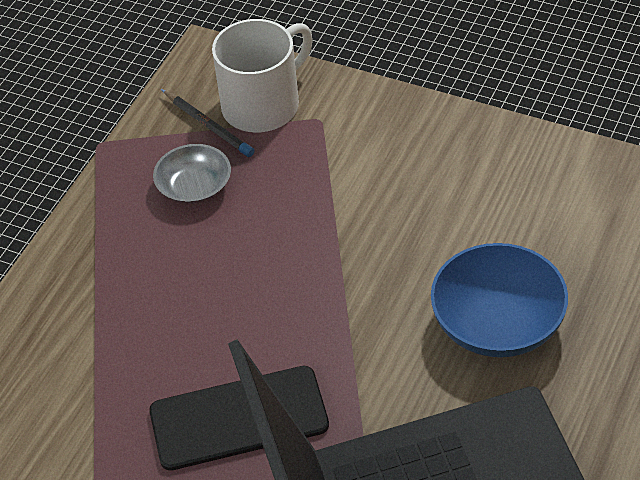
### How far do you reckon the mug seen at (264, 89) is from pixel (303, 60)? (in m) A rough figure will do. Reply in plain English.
As the crow flies, the mug seen at (264, 89) to pixel (303, 60) is 0.1m.

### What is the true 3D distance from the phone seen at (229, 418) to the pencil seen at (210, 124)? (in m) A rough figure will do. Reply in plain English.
The Euclidean distance from the phone seen at (229, 418) to the pencil seen at (210, 124) measures 0.4m.

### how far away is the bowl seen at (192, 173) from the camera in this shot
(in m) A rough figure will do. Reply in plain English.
The distance from the camera to the bowl seen at (192, 173) is 1.6m.

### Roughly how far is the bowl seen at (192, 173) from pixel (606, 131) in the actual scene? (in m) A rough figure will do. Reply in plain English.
Taking depth into account, the bowl seen at (192, 173) and pixel (606, 131) are 1.1m apart.

